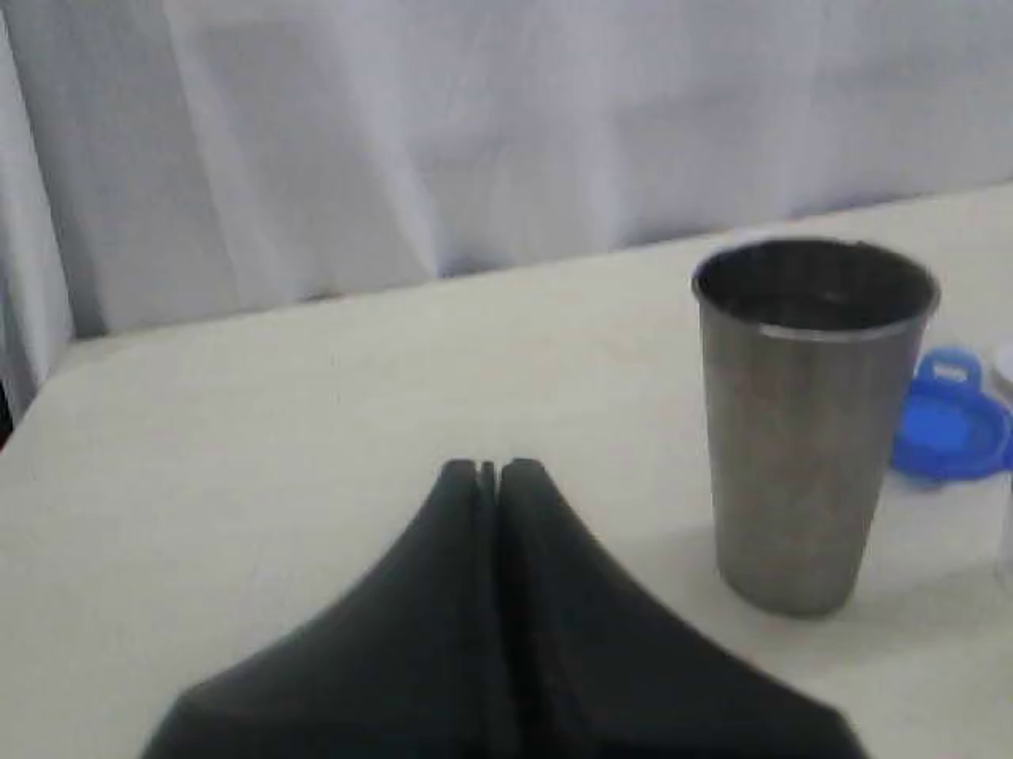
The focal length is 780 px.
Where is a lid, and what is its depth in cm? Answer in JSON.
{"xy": [950, 422], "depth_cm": 44.0}
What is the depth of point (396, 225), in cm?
67.2
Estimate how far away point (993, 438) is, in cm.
42.3
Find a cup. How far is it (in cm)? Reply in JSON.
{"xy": [804, 416], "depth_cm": 28.6}
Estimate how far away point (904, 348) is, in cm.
27.5
